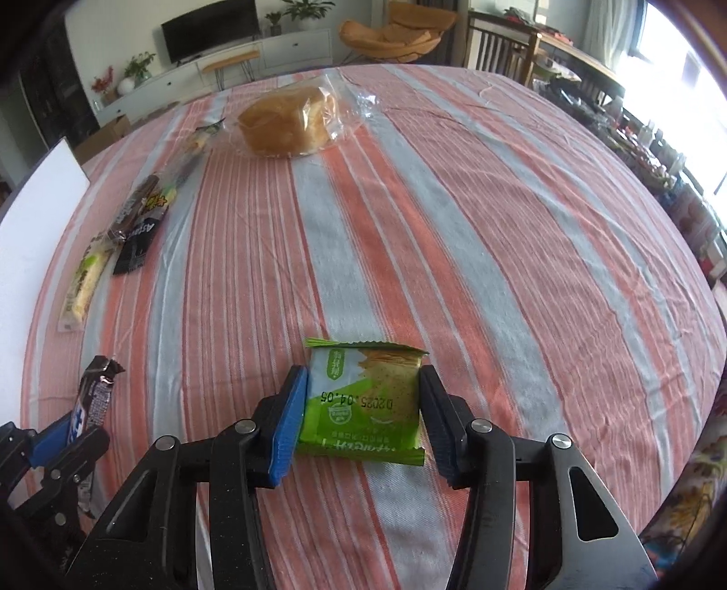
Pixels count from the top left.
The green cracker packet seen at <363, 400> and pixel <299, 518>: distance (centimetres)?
6.4 cm
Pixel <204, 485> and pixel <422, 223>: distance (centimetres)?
19.7 cm
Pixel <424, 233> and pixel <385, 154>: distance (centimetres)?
9.6 cm
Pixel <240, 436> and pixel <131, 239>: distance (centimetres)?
19.3 cm
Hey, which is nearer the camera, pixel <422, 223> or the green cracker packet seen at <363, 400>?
the green cracker packet seen at <363, 400>
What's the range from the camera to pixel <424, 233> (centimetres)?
17.0 cm
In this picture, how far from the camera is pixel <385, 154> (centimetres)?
21.6 cm
